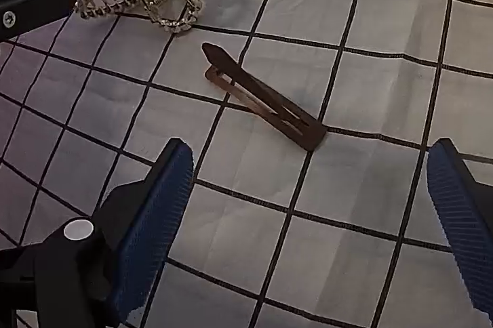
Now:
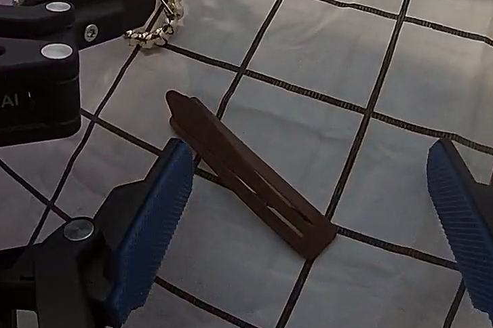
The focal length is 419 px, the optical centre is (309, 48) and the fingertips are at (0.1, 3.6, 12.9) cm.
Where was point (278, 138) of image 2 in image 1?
[282, 73]
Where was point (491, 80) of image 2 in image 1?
[428, 16]
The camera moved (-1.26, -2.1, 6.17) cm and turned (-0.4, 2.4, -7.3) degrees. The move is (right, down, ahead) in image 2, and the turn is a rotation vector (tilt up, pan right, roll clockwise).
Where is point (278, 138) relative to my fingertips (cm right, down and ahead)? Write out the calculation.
Same point in image 1: (282, 73)
Lens distortion: small
Without the rotation = (282, 73) rotated by (0.4, -2.4, 7.3) degrees = (262, 65)
Disparity in y = 65 - 138 = -73 px
Pixels from centre = 65 - 48 = 17 px
Depth = (focal length * move down - pixels from centre * move ahead) / disparity = (419 * (-2.1) - 17 * 6.17) / (-73) = (-879.9 - 104.89) / (-73) = -984.79 / (-73) = 13.5 cm
Right of the camera = (x - centre x) * depth / focal length = (278 - 309) * 13.5 / 419 = -1.0 cm
Down from the camera = (y - centre y) * depth / focal length = (138 - 48) * 13.5 / 419 = 2.9 cm
Offset = (right, down, depth) - fingertips = (-1.0, 2.9, 13.5) - (0.1, 3.6, 12.9) = (-1.1, -0.7, 0.6) cm
Would the fingertips close on that exact spot? maybe
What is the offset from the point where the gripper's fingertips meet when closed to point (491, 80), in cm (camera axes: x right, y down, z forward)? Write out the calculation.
Same point in image 1: (428, 16)
Lens distortion: too large to triangulate
Estimated depth ≈ 13.5 cm
Right of the camera ≈ 6.3 cm
Down from the camera ≈ 1.1 cm
Offset = (right, down, depth) - fingertips = (6.3, 1.1, 13.5) - (0.1, 3.6, 12.9) = (6.2, -2.5, 0.6) cm
Would the fingertips close on that exact spot? no
